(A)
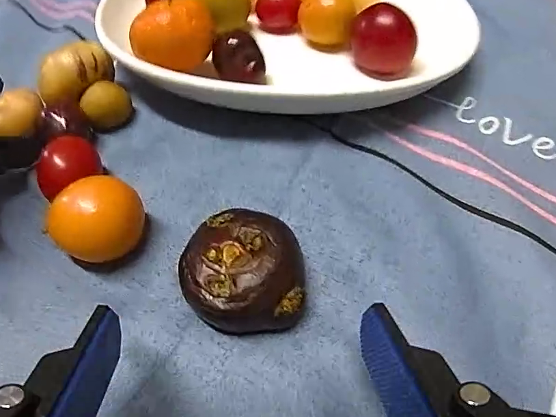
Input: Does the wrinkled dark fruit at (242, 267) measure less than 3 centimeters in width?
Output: no
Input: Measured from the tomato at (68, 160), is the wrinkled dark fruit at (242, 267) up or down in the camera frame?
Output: down
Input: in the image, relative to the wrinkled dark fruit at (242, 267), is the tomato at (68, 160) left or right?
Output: left
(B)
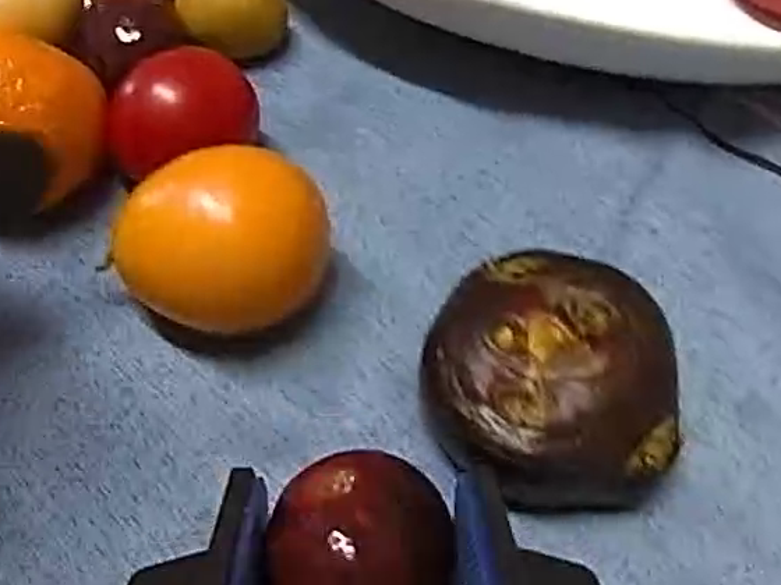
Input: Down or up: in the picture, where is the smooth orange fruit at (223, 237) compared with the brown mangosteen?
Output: up
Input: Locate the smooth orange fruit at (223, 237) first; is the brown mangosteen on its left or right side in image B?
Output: right
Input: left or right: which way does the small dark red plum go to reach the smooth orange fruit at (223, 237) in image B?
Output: left
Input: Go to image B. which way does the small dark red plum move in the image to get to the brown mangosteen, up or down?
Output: up
